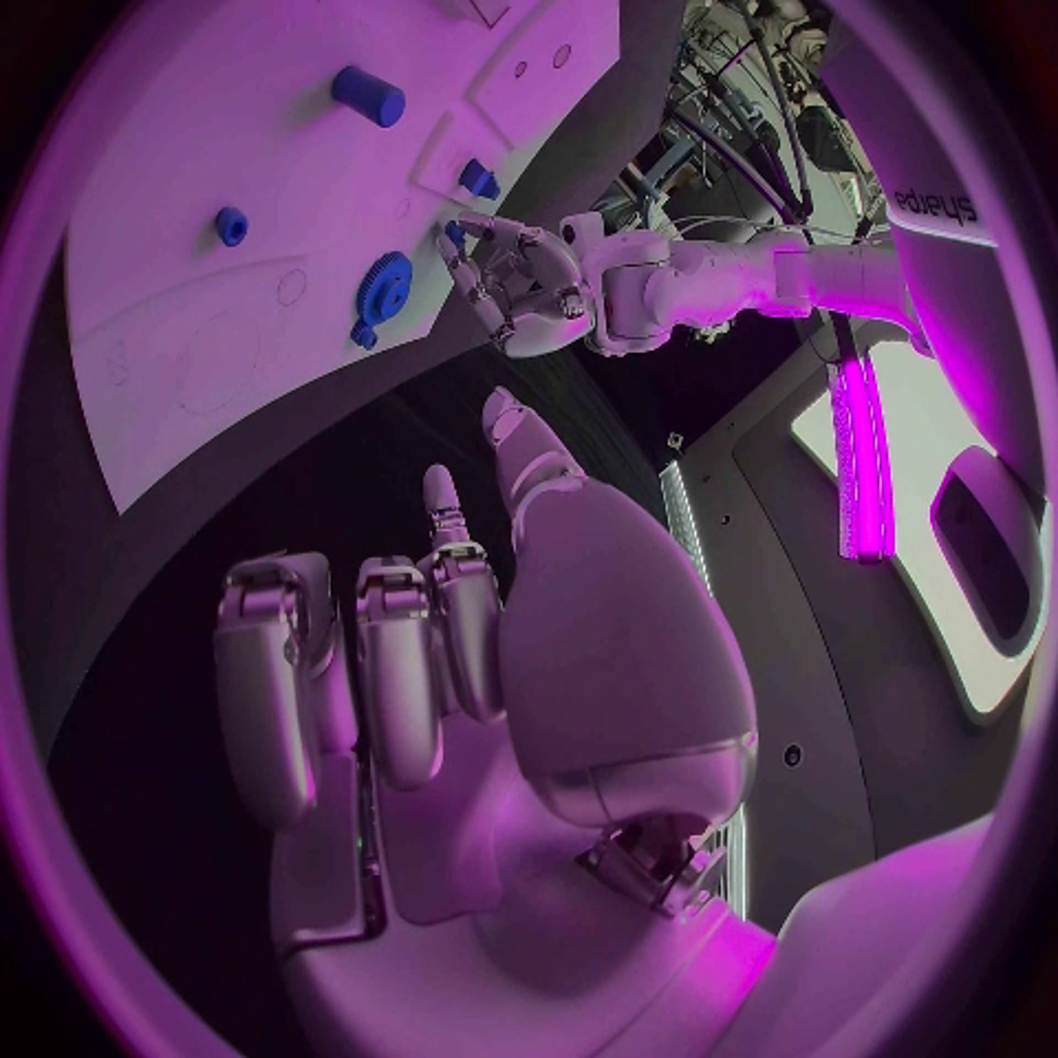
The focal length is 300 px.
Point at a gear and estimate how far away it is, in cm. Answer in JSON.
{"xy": [382, 287], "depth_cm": 21.6}
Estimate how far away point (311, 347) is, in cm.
20.4
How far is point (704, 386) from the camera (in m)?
2.292
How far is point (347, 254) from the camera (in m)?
0.167
